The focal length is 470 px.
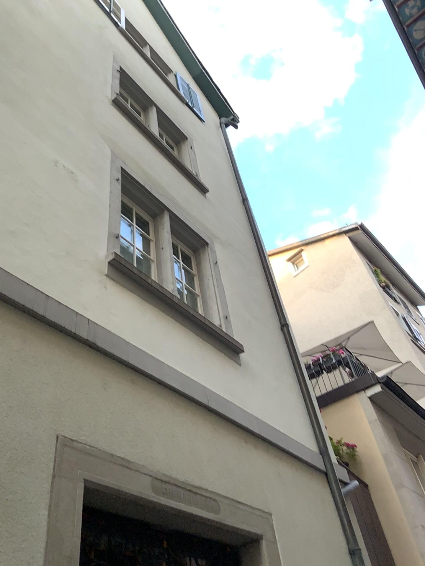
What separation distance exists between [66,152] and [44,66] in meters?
1.17

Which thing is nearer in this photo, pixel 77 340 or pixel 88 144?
pixel 77 340

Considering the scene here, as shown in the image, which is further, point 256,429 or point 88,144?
point 88,144

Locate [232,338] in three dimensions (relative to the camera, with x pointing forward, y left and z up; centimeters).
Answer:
(480, -19, -57)

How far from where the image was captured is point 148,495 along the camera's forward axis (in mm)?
2717

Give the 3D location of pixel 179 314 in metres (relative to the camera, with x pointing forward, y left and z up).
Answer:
(4.20, 0.30, -0.29)

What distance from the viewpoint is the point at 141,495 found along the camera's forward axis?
8.80ft

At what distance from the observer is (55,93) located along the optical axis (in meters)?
4.49

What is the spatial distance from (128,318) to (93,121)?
240cm

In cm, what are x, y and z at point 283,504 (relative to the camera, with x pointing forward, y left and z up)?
(387, -57, -182)

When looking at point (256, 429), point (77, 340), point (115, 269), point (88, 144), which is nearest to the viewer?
point (77, 340)

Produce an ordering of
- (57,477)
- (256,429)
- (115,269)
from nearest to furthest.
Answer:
(57,477) → (115,269) → (256,429)

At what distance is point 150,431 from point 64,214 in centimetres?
172

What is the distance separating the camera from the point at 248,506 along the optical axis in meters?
3.44

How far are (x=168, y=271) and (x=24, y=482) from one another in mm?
2959

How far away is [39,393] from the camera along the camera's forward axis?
246cm

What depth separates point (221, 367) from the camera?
4.38 metres

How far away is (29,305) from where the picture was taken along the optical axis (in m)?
2.67

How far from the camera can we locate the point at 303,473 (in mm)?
4449

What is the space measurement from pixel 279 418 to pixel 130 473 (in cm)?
259

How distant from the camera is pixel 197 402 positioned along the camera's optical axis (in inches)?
142

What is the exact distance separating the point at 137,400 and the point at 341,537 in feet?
8.86

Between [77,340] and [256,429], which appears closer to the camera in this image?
[77,340]
